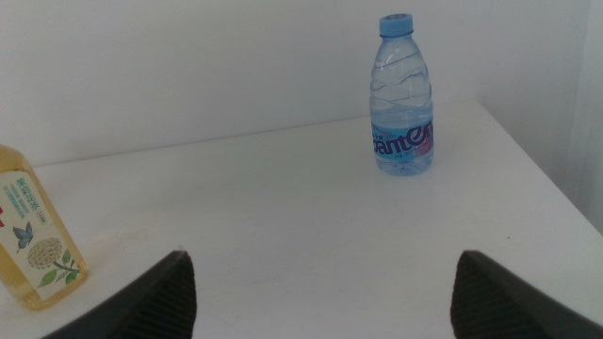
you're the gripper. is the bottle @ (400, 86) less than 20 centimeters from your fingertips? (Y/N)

N.

